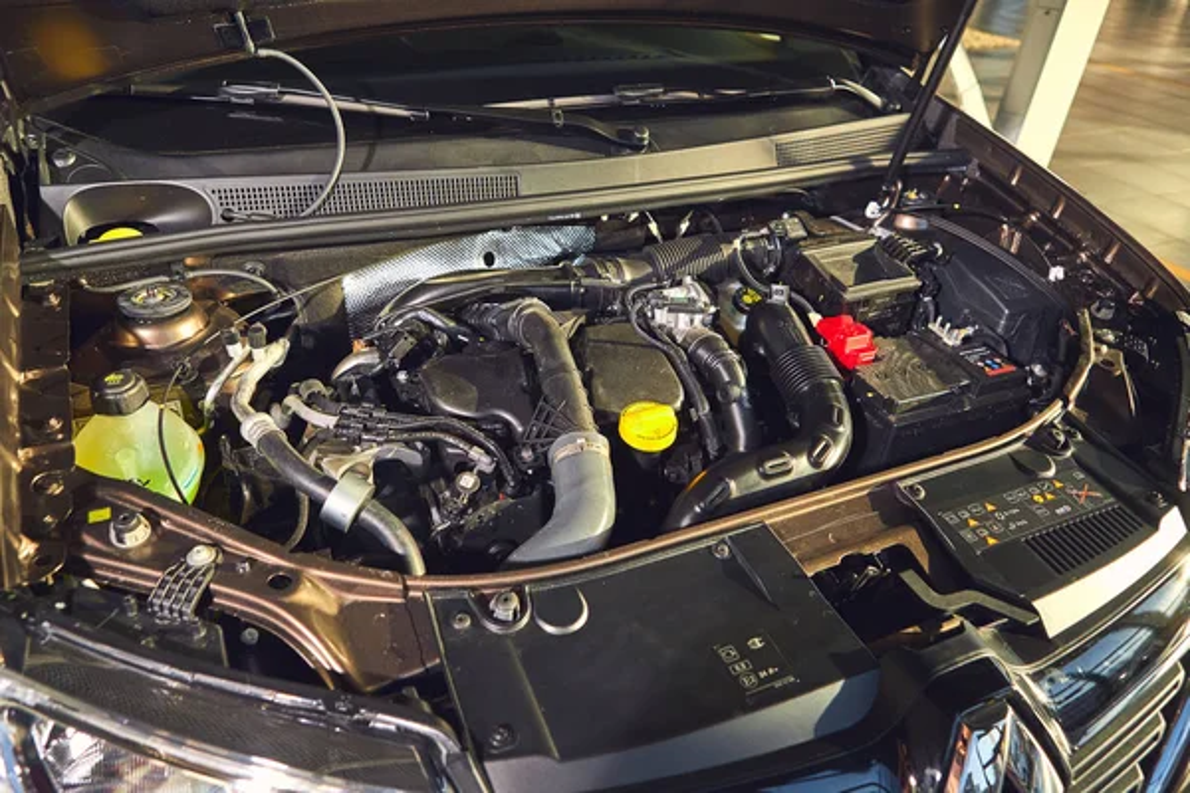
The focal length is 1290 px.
In this image, the depth of the engine cover at (480,385) is roughly 1.53 meters.
The intercooler pipe at (568,278) has a depth from the camera of 1.69 meters.
The estimated distance from the intercooler pipe at (568,278) to the black plastic cover at (1036,516) is 0.65 meters.
The depth at the car battery at (933,399) is 1.57 meters.
The z-distance from the camera to the black plastic cover at (1036,516) is 1.43 meters.
The engine cover at (480,385) and the car battery at (933,399) sit about 0.55 meters from each other.
The estimated distance from the point at (310,113) to the point at (332,310) is 0.28 meters.
